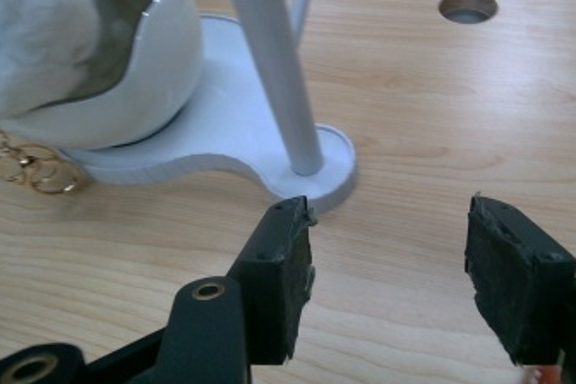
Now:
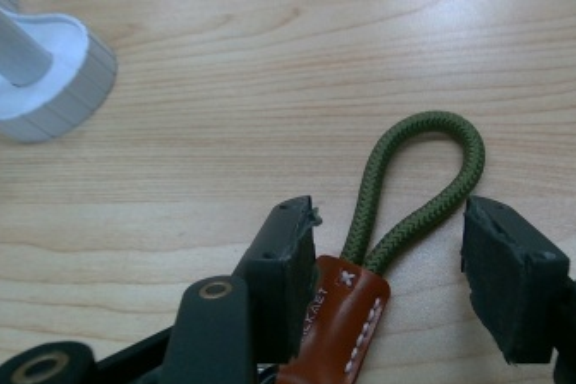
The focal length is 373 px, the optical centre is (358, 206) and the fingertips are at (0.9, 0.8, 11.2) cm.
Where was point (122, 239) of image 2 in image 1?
[374, 308]
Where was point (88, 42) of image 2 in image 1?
[354, 154]
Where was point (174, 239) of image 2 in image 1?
[416, 318]
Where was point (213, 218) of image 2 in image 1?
[445, 308]
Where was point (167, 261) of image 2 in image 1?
[412, 334]
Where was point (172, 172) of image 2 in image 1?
[410, 265]
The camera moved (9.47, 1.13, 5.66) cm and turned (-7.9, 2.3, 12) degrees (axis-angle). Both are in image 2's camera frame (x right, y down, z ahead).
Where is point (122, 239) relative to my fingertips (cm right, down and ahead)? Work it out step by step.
In image 1: (374, 308)
Lens distortion: small
Without the rotation = (374, 308) rotated by (7.9, -2.3, -12) degrees = (374, 251)
Shift in x = 374 - 122 = 252 px
Pixels from centre = 374 - 358 = 16 px
Depth = (focal length × move right - pixels from centre × move ahead) / shift = (373 × 9.47 - 16 × 5.66) / 252 = (3532.31 - 90.56) / 252 = 3441.75 / 252 = 13.7 cm
Right of the camera = (x - centre x) × depth / focal length = (122 - 358) × 13.7 / 373 = -8.7 cm
Down from the camera = (y - centre y) × depth / focal length = (239 - 206) × 13.7 / 373 = 1.2 cm
From the fingertips = (right, down, depth) - fingertips = (-8.7, 1.2, 13.7) - (0.9, 0.8, 11.2) = (-9.6, 0.4, 2.5) cm
Between the fingers? no
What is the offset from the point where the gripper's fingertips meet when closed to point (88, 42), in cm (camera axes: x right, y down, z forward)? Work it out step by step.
In image 1: (354, 154)
Lens distortion: small
Without the rotation = (354, 154) rotated by (7.9, -2.3, -12) degrees = (322, 104)
Shift in x = 322 - 88 = 234 px
Pixels from centre = 322 - 358 = -36 px
Depth = (focal length × move right - pixels from centre × move ahead) / shift = (373 × 9.47 - (-36) × 5.66) / 234 = (3532.31 - (-203.76)) / 234 = 3736.07 / 234 = 16.0 cm
Right of the camera = (x - centre x) × depth / focal length = (88 - 358) × 16.0 / 373 = -11.6 cm
Down from the camera = (y - centre y) × depth / focal length = (42 - 206) × 16.0 / 373 = -7.0 cm
From the fingertips = (right, down, depth) - fingertips = (-11.6, -7.0, 16.0) - (0.9, 0.8, 11.2) = (-12.5, -7.8, 4.8) cm
Between the fingers? no
